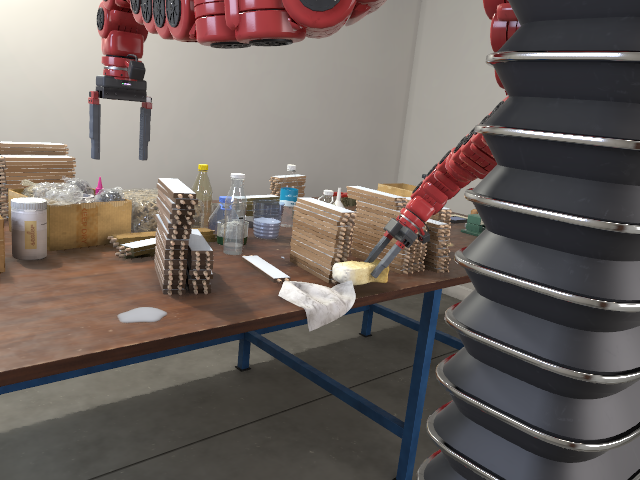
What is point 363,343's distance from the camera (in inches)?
120.71

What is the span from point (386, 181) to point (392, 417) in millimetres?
2570

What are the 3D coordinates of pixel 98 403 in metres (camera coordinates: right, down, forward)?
(-0.872, 0.643, 2.218)

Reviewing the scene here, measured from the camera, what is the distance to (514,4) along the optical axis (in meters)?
0.571

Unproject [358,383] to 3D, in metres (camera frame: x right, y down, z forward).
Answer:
(0.178, 0.664, 2.607)

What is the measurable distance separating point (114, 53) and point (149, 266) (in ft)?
1.965

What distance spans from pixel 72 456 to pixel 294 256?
1.059 metres

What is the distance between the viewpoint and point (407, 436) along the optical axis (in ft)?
6.169

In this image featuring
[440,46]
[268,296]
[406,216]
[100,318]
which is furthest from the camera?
[440,46]

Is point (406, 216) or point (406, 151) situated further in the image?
point (406, 151)

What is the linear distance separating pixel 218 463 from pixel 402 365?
3.934 ft

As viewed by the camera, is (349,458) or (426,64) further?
(426,64)

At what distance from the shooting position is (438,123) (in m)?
4.044

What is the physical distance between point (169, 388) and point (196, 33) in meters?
1.981

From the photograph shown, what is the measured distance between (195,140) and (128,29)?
7.160 ft

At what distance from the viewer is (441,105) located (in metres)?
4.013

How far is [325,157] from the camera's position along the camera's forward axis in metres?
3.812

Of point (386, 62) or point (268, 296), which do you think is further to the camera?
point (386, 62)

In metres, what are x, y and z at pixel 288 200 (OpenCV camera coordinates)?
(-0.113, -0.142, 2.027)

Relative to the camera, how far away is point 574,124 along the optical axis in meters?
0.518

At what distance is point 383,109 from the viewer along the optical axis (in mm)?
4076

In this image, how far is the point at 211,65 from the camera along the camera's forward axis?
10.151 feet

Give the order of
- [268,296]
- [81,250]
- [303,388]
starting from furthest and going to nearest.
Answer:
[303,388], [81,250], [268,296]
